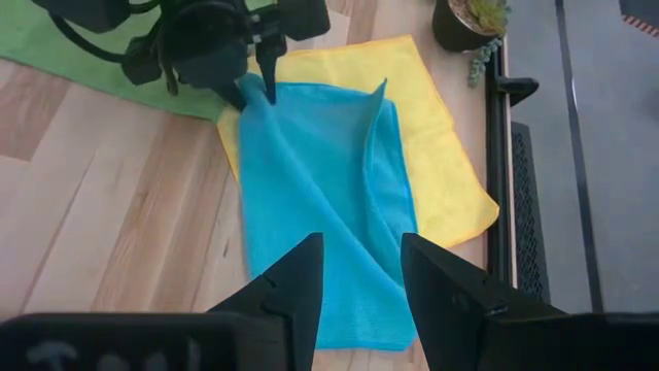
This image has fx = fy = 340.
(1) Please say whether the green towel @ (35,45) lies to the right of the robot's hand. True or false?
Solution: false
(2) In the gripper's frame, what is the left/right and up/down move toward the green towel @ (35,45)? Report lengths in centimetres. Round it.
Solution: left by 29 centimetres and up by 7 centimetres
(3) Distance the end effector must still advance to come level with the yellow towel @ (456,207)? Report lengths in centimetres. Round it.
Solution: approximately 29 centimetres
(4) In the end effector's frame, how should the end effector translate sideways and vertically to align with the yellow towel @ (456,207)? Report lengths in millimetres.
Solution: right by 147 millimetres and down by 117 millimetres
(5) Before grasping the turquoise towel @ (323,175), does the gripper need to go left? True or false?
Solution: true
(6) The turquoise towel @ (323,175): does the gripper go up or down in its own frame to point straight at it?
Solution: down
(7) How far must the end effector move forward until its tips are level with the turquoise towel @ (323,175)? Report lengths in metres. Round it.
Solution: approximately 0.25 metres
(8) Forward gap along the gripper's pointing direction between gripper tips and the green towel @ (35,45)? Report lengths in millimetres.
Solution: approximately 248 millimetres
